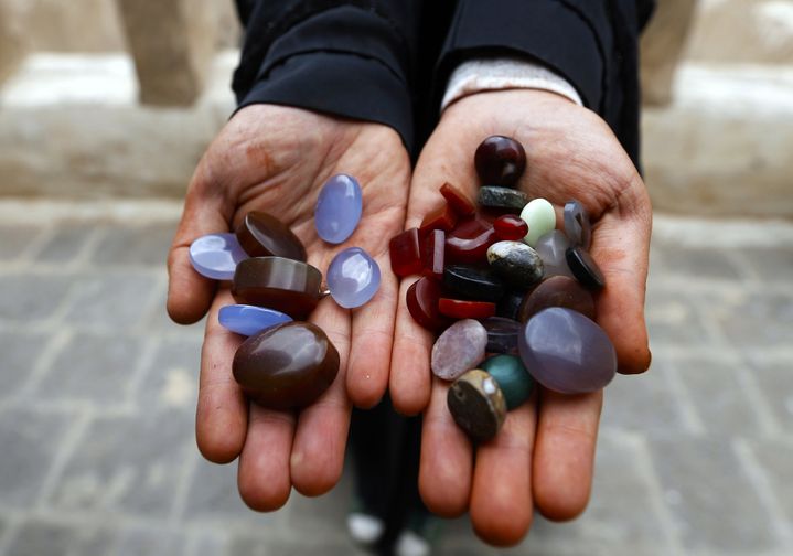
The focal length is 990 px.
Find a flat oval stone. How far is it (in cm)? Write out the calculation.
Pixel: (286, 365)
Edges: (234, 376), (338, 354)
Span in pixels = sqrt((338 - 234)^2 + (376 - 354)^2) = 106 px
Real span: about 3.8 cm
Distance = focal length * real span / span in pixels = 990 * 3.8 / 106 = 35.5 cm
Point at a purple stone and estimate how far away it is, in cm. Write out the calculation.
Pixel: (567, 351)
Edges: (523, 328), (613, 376)
Span in pixels = sqrt((613 - 523)^2 + (376 - 328)^2) = 102 px
Real span: about 3.7 cm
Distance = focal length * real span / span in pixels = 990 * 3.7 / 102 = 35.9 cm
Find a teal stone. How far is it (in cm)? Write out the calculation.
Pixel: (510, 378)
Edges: (494, 356), (525, 401)
Span in pixels = sqrt((525 - 494)^2 + (401 - 356)^2) = 55 px
Real span: about 2.0 cm
Distance = focal length * real span / span in pixels = 990 * 2.0 / 55 = 36.0 cm
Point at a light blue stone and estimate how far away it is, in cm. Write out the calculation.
Pixel: (249, 319)
Edges: (217, 318), (291, 319)
Span in pixels = sqrt((291 - 217)^2 + (319 - 318)^2) = 74 px
Real span: about 2.8 cm
Distance = focal length * real span / span in pixels = 990 * 2.8 / 74 = 37.5 cm
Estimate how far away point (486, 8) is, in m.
0.434
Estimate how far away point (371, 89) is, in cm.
44.1
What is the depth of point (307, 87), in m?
0.432
